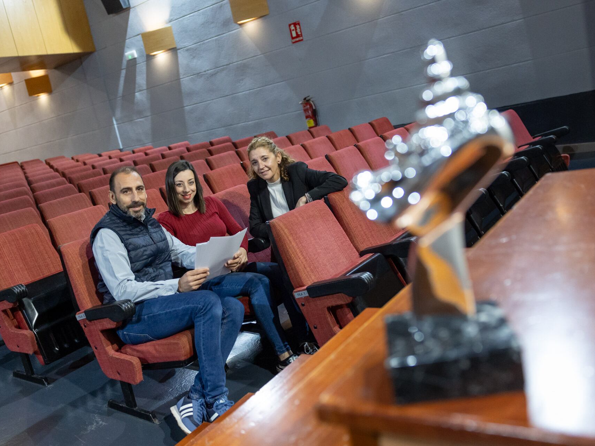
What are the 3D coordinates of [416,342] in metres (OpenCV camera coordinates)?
(0.10, 0.10, 0.43)

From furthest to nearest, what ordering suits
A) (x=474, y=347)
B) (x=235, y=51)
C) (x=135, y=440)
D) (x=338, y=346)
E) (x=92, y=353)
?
(x=235, y=51) → (x=92, y=353) → (x=135, y=440) → (x=338, y=346) → (x=474, y=347)

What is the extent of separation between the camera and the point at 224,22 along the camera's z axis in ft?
21.3

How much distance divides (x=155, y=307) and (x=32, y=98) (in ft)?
29.1

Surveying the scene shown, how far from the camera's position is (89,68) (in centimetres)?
802

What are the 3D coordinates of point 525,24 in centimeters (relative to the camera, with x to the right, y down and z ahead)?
(198, -172, 466)

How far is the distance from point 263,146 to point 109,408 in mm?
1115

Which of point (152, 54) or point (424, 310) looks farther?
point (152, 54)

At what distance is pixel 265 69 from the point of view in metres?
6.35

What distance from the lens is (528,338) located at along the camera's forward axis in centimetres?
45

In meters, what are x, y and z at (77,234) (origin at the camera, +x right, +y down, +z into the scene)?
(-0.94, 0.05, 2.27)

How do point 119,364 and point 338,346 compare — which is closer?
point 338,346

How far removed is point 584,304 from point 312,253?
112 centimetres

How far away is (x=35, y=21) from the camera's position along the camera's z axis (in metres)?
7.31

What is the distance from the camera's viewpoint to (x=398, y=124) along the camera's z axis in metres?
5.59

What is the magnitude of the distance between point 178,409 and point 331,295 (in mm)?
534

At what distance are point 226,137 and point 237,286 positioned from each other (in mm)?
4403

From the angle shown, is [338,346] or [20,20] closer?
[338,346]

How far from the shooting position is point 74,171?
5.15 m

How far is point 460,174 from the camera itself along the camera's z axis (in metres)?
0.45

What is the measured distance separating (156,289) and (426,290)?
1.28 meters

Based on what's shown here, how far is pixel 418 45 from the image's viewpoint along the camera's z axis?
5.22 m

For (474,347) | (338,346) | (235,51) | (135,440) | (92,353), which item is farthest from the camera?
(235,51)
